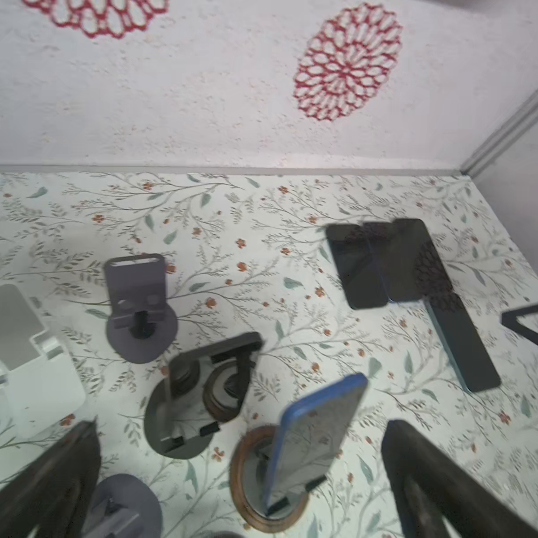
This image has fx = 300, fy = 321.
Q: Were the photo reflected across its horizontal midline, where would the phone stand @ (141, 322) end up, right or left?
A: left
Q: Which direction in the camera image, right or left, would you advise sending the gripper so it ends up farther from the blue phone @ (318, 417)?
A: left
